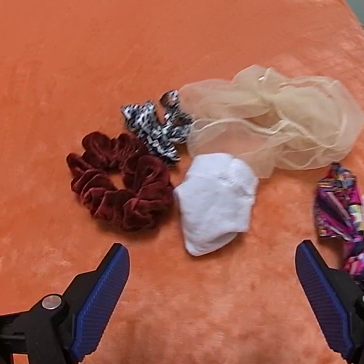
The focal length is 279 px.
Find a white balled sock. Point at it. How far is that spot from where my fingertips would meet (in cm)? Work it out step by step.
Where the fingertips would meet: at (209, 242), depth ≈ 13.1 cm
White balled sock: at (217, 202), depth ≈ 18.3 cm
Forward = object depth − fingertip depth = 18.3 − 13.1 = 5.2 cm
Right of the fingertips ≈ 0.5 cm
Down from the fingertips ≈ -1.4 cm
Straight-line distance = √(forward² + right² + down²) = √(5.2² + 0.5² + (-1.4)²) = 5.4 cm
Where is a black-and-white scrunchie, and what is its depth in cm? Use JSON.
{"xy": [156, 125], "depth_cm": 22.8}
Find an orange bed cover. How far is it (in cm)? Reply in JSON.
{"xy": [29, 103], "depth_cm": 23.1}
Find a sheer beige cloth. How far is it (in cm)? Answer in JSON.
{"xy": [278, 121], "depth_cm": 23.5}
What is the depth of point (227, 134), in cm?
22.4
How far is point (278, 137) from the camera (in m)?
0.213
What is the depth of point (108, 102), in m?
0.252
